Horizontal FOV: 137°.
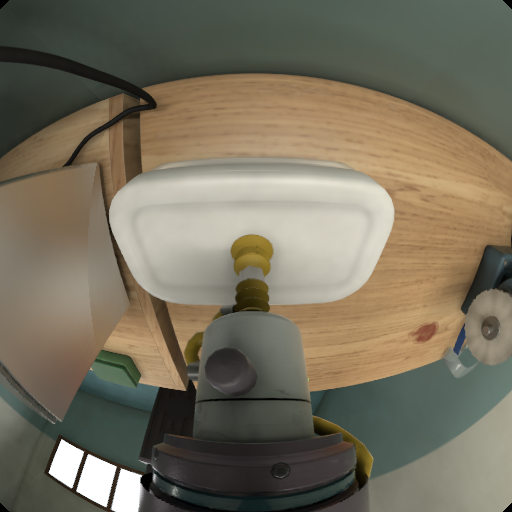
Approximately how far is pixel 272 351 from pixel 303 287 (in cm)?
9.1

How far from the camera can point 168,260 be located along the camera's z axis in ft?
0.421

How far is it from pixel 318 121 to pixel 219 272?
15.8 cm

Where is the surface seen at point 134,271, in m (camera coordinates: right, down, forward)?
(-0.082, 0.010, 0.129)

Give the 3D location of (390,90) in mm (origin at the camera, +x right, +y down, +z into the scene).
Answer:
(131, -161, 135)

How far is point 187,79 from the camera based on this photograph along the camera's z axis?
143 mm

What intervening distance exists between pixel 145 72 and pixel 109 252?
0.180 meters

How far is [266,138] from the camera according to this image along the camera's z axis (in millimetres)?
171

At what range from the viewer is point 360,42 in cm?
7.3

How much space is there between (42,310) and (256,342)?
16.1 cm

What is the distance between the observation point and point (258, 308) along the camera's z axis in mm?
88

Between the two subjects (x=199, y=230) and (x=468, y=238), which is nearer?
(x=199, y=230)

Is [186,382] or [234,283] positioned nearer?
[234,283]

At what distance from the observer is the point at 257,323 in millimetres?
67

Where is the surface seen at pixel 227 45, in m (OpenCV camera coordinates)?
(-0.019, -0.141, 0.093)

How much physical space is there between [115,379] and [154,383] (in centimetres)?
8.0

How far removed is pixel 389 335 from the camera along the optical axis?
0.283m

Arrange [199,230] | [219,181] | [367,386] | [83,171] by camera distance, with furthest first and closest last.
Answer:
[367,386] → [83,171] → [199,230] → [219,181]

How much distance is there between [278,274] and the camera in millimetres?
138

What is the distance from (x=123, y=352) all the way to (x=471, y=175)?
60.6cm

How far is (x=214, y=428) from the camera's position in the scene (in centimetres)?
4.4

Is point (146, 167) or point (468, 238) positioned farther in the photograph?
point (468, 238)

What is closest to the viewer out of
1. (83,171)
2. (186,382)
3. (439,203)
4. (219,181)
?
(219,181)
